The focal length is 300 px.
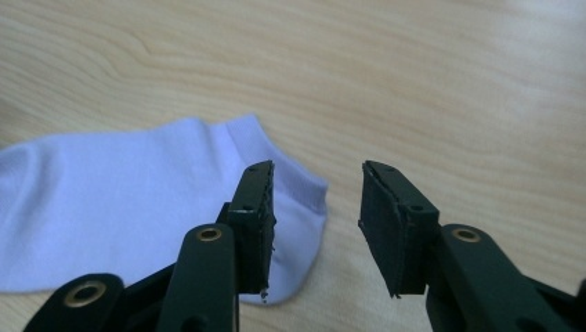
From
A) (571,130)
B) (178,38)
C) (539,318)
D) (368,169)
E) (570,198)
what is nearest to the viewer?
(539,318)

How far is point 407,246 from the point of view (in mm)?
72

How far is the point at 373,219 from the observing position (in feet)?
0.30

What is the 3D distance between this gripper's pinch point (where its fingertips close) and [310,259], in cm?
3.6

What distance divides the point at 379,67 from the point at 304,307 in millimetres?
148

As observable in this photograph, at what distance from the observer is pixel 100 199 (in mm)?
145

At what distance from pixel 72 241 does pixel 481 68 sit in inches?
9.66

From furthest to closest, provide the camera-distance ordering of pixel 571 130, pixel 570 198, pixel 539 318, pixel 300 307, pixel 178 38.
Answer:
1. pixel 178 38
2. pixel 571 130
3. pixel 570 198
4. pixel 300 307
5. pixel 539 318

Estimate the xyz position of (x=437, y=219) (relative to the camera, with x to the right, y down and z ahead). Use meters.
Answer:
(0.034, 0.012, 0.071)

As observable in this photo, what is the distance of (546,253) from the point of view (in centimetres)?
13.1

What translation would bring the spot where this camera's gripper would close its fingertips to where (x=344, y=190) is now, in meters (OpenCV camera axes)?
(0.017, 0.003, 0.035)

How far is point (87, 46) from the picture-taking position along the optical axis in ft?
0.67

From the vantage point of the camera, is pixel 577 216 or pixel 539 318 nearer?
pixel 539 318

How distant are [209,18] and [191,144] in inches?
4.37

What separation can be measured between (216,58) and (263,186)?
14.0cm

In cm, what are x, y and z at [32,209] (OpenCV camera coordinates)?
(-12.2, 2.0, 14.0)

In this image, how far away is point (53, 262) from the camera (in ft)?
0.42

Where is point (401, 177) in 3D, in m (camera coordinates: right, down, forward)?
(0.033, 0.003, 0.089)

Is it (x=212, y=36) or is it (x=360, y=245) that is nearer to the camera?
(x=360, y=245)

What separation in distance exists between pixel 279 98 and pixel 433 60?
0.10 m

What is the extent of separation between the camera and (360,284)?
0.12 metres

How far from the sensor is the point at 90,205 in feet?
0.47

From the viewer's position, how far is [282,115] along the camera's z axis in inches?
6.74

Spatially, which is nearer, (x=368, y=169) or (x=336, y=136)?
(x=368, y=169)

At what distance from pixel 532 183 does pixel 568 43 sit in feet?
0.41

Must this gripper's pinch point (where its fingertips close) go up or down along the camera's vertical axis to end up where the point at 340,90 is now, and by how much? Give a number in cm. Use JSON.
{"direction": "up", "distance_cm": 5.4}

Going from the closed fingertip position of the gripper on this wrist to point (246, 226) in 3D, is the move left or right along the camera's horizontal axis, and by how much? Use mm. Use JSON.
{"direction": "left", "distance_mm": 20}
